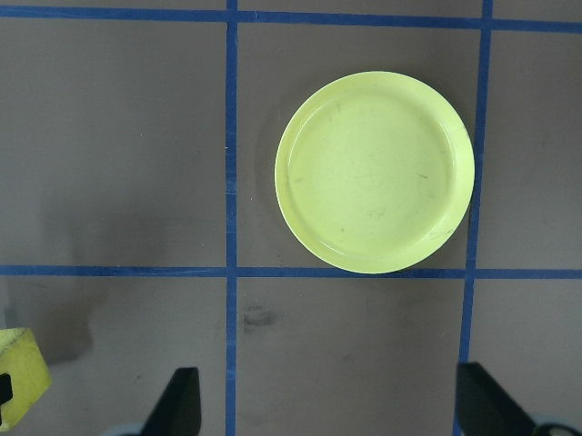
What's the straight distance from the surface at [464, 27] over to the yellow plate at [375, 173]?
Answer:
approximately 15.7 cm
camera to the yellow plate at [375, 173] distance pls
Answer:
approximately 40.3 cm
Give the 3D distance separating the surface at [436, 143] and the surface at [75, 374].
Answer:
approximately 42.2 cm
How far back from the lens is the surface at [42, 347]?
Answer:
approximately 41.6 cm
The surface at [75, 374] is how far from the camera?
Answer:
approximately 42.2 cm
depth from camera for the surface at [436, 143]
Answer:
approximately 39.9 cm
I'd like the distance from the camera to the surface at [509, 318].
Answer:
approximately 43.1 cm
